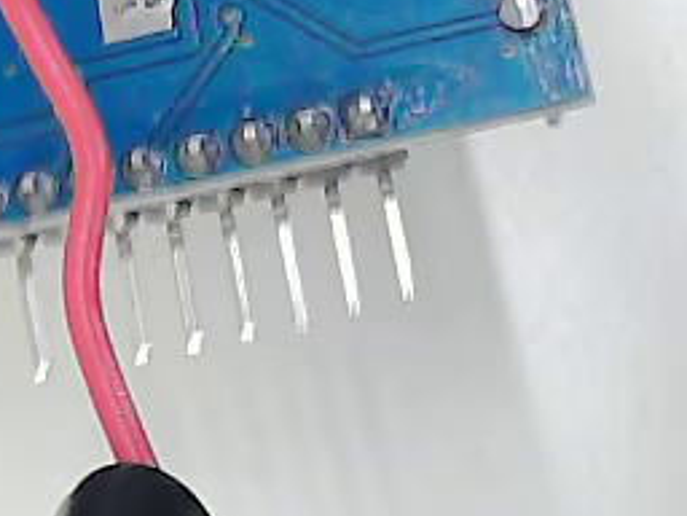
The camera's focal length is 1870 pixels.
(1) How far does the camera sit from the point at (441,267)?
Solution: About 24.3 cm.
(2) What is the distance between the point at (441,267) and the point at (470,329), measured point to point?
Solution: About 0.9 cm.
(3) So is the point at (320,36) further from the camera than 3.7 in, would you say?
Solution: Yes.
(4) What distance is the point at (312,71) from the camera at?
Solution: About 16.6 cm.
